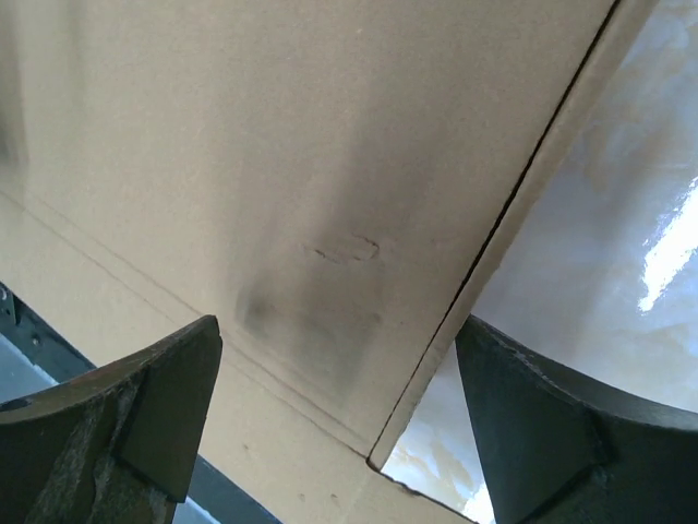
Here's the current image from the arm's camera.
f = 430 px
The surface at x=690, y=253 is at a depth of 14 cm.
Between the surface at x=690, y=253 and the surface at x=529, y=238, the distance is 5 cm.
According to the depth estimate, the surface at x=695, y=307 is 14 cm from the camera.
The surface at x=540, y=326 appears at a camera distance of 17 cm.
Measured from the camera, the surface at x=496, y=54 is 10 cm away.
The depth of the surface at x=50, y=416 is 6 cm.
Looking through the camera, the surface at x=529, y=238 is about 16 cm away.
